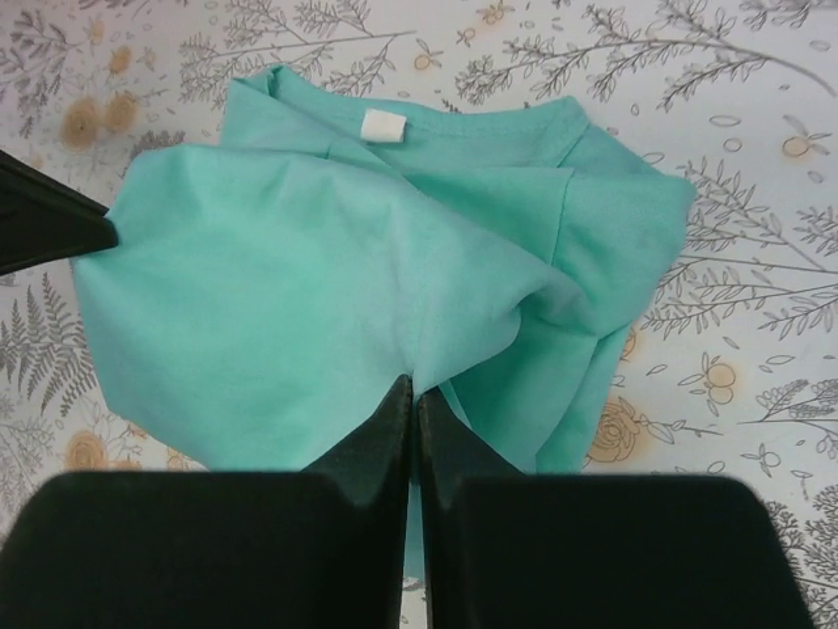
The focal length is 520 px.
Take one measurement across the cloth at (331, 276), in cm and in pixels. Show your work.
True span ~ 23.8 cm
Edges: (101, 251), (642, 310)
Span in the image = sqrt((642 - 101)**2 + (310 - 251)**2) = 544 px
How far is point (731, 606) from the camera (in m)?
0.029
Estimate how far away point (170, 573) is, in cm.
3.0
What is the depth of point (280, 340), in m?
0.212
